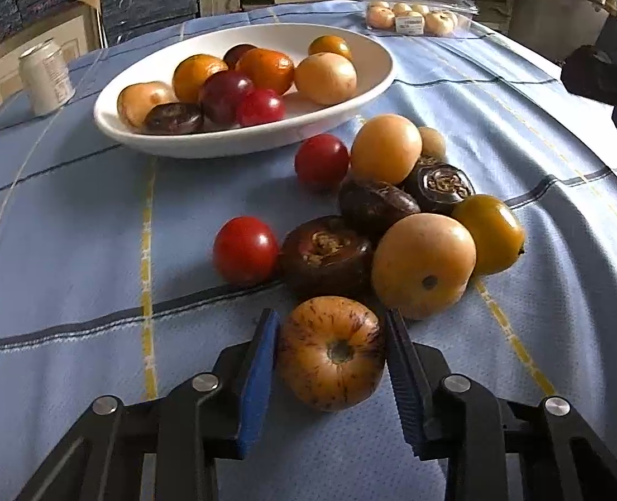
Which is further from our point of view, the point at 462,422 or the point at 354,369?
the point at 354,369

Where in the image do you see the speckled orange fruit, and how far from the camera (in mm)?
(333, 361), 104 mm

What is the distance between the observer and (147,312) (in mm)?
151

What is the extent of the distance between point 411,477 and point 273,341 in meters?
0.073

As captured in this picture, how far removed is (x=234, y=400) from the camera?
0.075 m

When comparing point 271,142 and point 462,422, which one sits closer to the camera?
point 462,422

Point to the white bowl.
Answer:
[375, 85]

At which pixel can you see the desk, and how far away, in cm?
(51, 242), 18.1 cm

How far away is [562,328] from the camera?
0.426 ft

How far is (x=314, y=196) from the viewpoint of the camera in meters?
0.194

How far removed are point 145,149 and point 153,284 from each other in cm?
8.7

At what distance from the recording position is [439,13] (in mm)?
400

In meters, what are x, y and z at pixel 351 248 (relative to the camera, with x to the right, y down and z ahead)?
(0.018, -0.001, 0.145)

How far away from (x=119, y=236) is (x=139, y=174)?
5.8 centimetres

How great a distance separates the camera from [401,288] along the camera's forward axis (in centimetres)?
12.7

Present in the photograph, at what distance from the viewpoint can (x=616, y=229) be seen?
16.7 centimetres

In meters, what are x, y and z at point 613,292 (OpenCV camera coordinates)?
(0.167, 0.027, 0.133)

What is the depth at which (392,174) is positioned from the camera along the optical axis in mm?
167

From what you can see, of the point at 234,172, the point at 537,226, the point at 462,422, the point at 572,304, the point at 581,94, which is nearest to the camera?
the point at 462,422

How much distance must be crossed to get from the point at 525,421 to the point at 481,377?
6.5 centimetres
